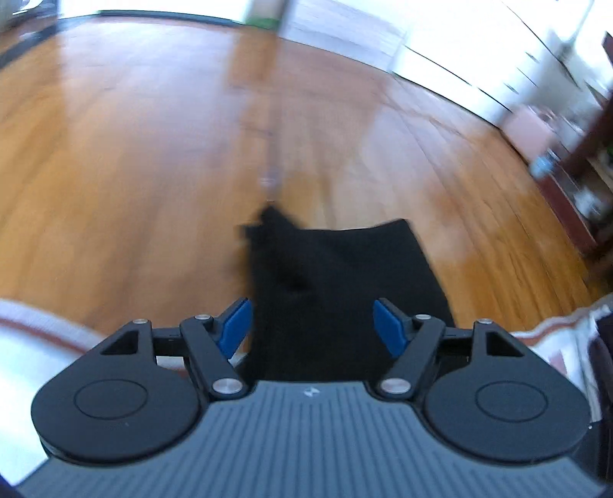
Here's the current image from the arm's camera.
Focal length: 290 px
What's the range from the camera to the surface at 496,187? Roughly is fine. 559 millimeters
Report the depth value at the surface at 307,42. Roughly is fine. 818 millimeters
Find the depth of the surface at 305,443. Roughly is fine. 43 millimeters
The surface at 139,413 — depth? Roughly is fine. 45 millimeters
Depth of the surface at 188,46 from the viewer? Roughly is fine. 560 millimeters
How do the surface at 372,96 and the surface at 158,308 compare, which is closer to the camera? the surface at 158,308
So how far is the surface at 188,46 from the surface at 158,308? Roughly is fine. 678 millimeters
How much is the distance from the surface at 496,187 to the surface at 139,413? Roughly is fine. 715 millimeters
